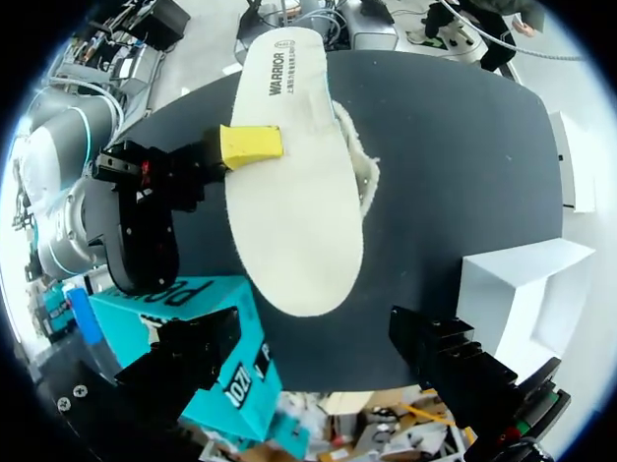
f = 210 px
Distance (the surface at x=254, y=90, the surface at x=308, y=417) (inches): 68.1
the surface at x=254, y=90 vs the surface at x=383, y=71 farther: surface at x=383, y=71
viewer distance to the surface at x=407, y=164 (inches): 10.9
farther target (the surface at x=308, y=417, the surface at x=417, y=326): surface at x=308, y=417
